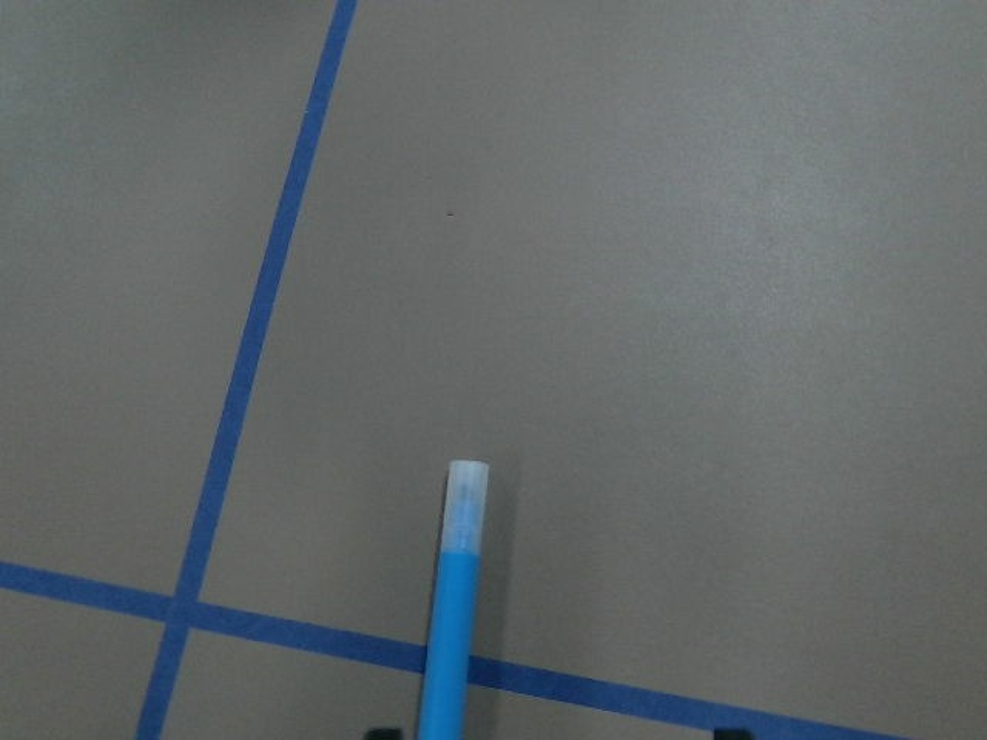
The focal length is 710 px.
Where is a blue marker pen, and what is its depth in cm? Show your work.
Pixel: (454, 605)
Edges: (433, 598), (474, 603)
Size in pixels = sqrt((474 - 433)^2 + (603 - 598)^2) = 41 px
Physical size ≈ 1.6 cm
Distance = focal length * physical size / size in pixels = 710 * 1.6 / 41 = 27.7 cm
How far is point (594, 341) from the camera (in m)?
0.301
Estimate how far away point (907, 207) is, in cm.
31.1
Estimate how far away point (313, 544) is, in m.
0.283
